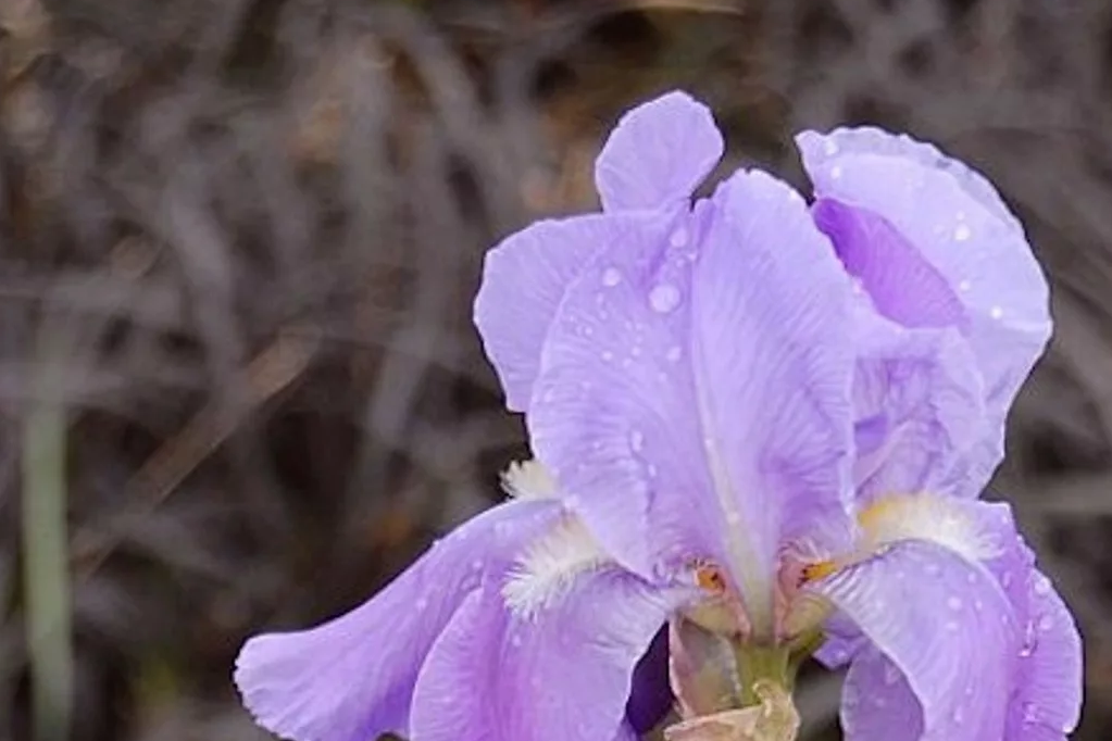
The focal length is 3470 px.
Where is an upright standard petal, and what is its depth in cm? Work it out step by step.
Position in the image: (706, 391)
Edge pixels: (676, 577), (741, 173)
Size in pixels = sqrt((741 - 676)^2 + (577 - 173)^2) = 409 px
Physical size ≈ 6.3 cm
Depth = focal length * physical size / size in pixels = 3470 * 6.3 / 409 = 53.4 cm
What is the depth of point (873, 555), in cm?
54.2
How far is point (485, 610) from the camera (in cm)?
53.9
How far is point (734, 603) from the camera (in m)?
0.54
